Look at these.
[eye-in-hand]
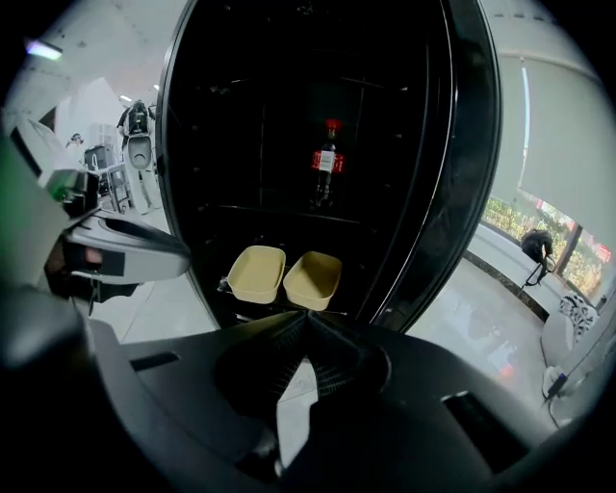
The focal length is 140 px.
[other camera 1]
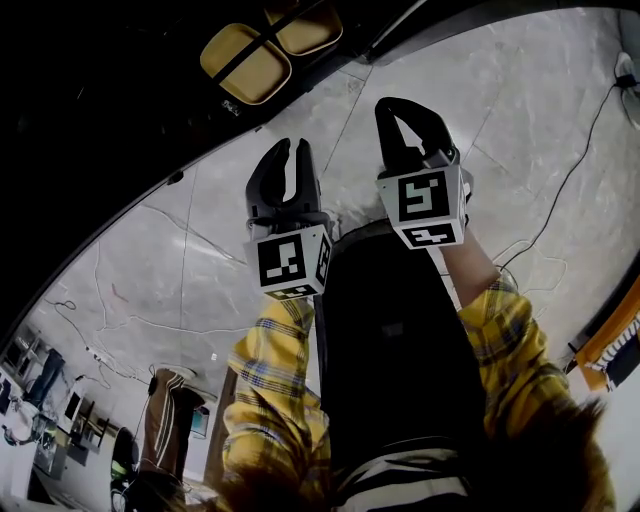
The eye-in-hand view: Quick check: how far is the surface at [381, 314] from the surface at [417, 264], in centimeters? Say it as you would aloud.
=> eight centimetres
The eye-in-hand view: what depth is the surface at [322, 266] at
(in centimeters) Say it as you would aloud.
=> thirty-eight centimetres
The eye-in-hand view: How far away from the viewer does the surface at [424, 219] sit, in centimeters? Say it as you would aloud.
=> ten centimetres
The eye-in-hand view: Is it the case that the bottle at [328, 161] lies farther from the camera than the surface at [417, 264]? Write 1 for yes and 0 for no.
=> 1
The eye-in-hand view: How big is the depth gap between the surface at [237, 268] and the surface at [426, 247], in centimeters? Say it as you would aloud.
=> twenty-one centimetres
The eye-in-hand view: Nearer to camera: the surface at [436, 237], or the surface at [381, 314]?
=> the surface at [436, 237]
